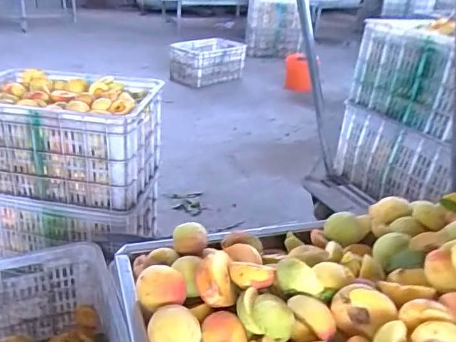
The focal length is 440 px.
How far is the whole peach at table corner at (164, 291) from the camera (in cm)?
61.5
